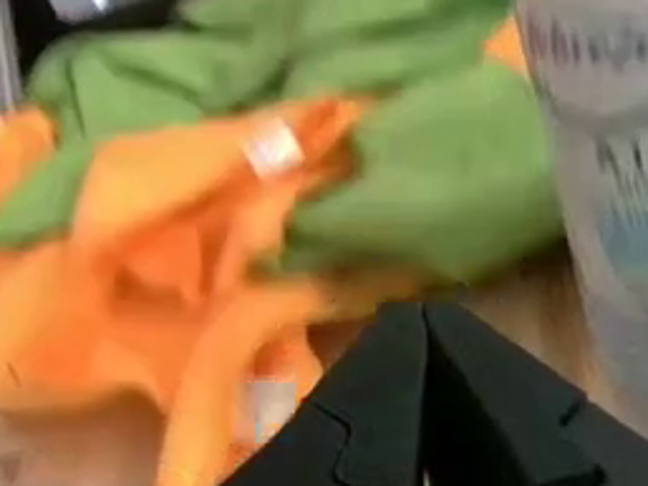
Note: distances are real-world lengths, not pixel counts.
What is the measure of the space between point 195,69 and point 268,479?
497 mm

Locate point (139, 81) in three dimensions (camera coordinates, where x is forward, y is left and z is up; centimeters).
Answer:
(54.5, 12.3, 10.8)

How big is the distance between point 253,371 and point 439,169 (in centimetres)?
9.8

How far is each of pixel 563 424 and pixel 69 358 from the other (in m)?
0.307

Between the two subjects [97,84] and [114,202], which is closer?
[114,202]

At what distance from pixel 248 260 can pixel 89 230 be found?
90 millimetres

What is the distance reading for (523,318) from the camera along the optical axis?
29.8cm

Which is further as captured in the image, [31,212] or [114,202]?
[31,212]

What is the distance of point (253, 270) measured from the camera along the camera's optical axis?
0.317 meters

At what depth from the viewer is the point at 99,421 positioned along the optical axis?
0.335 metres

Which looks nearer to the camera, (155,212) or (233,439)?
(233,439)

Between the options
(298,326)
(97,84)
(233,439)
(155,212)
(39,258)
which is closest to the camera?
(233,439)

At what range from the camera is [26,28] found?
2.416ft

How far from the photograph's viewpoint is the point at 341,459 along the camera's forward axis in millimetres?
65

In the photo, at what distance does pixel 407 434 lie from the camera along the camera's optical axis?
0.227ft

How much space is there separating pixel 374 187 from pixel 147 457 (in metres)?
0.131

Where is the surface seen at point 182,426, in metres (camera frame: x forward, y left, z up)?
(0.280, 0.047, -0.061)

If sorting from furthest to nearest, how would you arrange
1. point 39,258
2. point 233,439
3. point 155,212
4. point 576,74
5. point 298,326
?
point 39,258 > point 155,212 > point 298,326 > point 233,439 > point 576,74

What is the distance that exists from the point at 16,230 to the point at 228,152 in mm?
124

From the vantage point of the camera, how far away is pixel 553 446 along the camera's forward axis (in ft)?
0.218

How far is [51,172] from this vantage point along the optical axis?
42.4 centimetres

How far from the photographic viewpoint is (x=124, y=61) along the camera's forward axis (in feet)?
1.840

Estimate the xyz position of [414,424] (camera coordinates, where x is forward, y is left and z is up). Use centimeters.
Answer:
(7.1, -0.8, -1.6)
